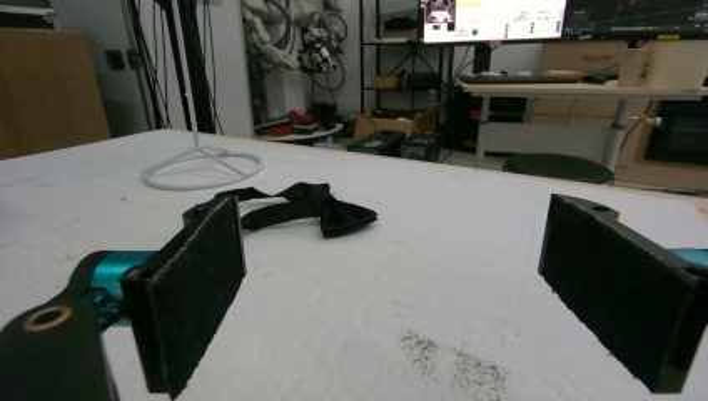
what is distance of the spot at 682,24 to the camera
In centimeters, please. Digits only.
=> 136.6
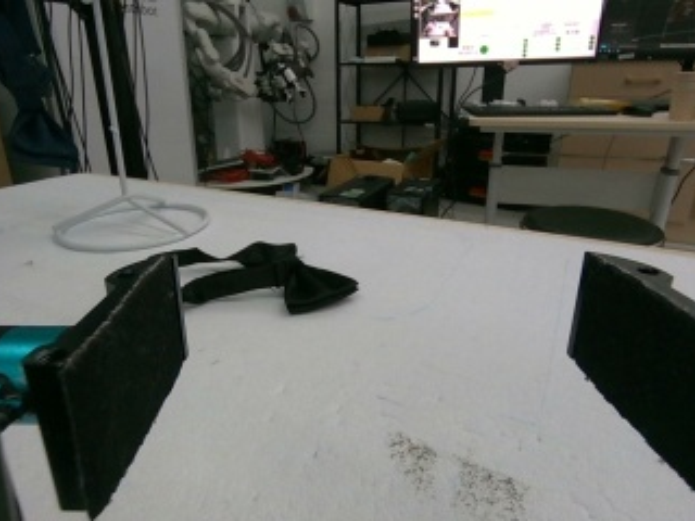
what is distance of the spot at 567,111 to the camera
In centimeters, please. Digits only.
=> 142.1
